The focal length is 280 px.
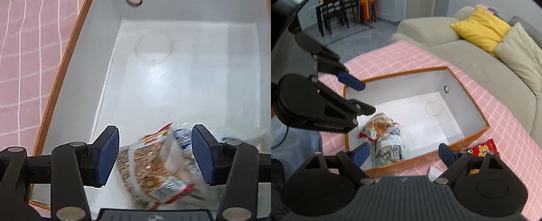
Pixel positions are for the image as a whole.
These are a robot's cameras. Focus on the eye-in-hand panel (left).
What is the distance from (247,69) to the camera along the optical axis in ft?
1.158

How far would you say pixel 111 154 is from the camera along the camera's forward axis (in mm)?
134

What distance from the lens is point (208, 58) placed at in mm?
371

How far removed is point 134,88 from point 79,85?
87 mm

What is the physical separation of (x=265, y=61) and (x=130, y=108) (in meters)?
0.181

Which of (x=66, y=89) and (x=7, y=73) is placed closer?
(x=66, y=89)

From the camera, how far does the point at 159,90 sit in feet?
1.217

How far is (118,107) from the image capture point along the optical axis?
0.373 metres

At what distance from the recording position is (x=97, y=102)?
1.224 feet

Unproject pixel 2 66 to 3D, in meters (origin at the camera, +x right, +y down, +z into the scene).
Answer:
(-0.229, -0.068, 0.443)

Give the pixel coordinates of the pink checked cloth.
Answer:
[1, 46]

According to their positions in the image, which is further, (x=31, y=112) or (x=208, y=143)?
(x=31, y=112)

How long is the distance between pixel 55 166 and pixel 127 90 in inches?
11.41

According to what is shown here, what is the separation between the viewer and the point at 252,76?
347mm

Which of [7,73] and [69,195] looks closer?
[69,195]

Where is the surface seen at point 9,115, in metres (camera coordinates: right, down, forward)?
(-0.191, 0.013, 0.398)

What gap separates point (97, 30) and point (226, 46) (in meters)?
0.179

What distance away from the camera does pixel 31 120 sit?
15.33 inches
